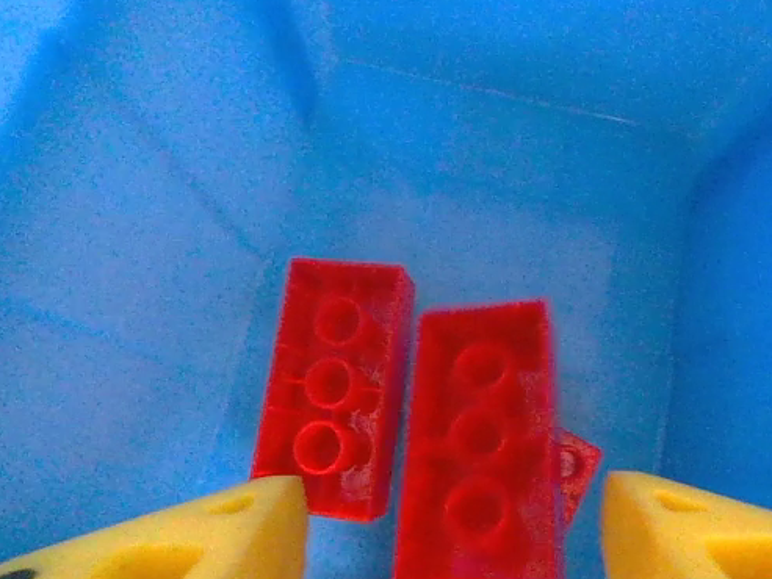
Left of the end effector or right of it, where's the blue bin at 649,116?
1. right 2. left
1
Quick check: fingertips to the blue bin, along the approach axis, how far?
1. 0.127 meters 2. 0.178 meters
1
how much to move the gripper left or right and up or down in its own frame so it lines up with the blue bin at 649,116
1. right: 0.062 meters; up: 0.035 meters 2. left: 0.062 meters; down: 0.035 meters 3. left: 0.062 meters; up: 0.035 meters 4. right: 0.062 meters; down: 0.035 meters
1
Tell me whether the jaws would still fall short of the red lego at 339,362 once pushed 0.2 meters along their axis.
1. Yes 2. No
2
